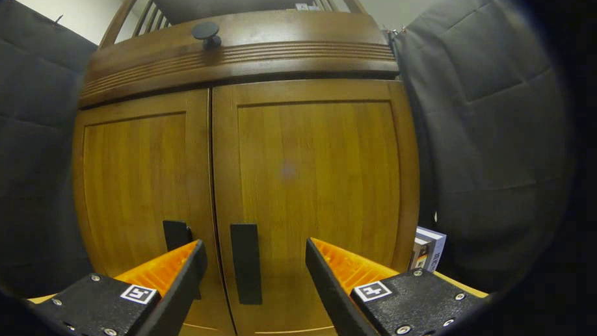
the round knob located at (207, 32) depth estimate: 0.202 m
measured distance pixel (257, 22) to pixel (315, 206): 0.311 m
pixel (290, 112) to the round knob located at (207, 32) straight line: 0.171 m
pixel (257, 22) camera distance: 0.238 m
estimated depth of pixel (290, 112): 0.247 m
